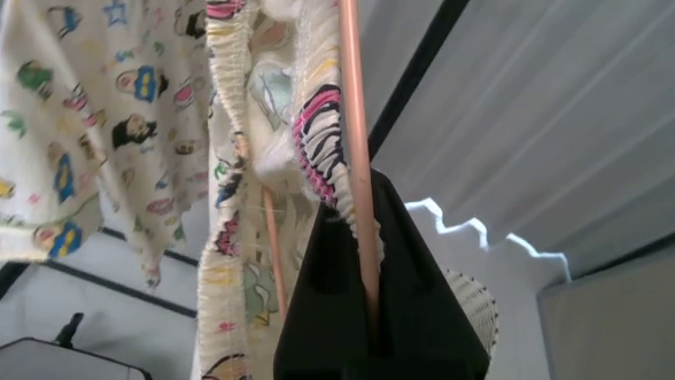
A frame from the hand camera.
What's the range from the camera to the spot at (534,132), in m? 1.115m
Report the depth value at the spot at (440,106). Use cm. 110.0cm
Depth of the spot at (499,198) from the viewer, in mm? 1371mm
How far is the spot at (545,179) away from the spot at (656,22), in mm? 540mm
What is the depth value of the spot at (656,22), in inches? 32.6in
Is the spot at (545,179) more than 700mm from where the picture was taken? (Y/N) Y
